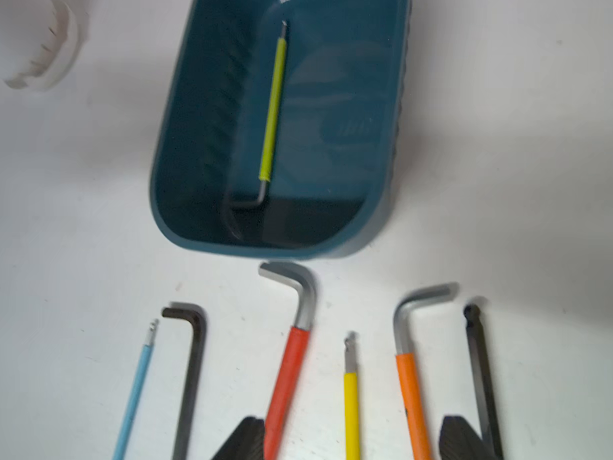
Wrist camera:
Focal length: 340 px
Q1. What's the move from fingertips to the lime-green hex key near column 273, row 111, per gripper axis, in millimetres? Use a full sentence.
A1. My fingers reach the lime-green hex key near column 273, row 111 once I move 64 millimeters to the left, 53 millimeters up and 230 millimeters forward.

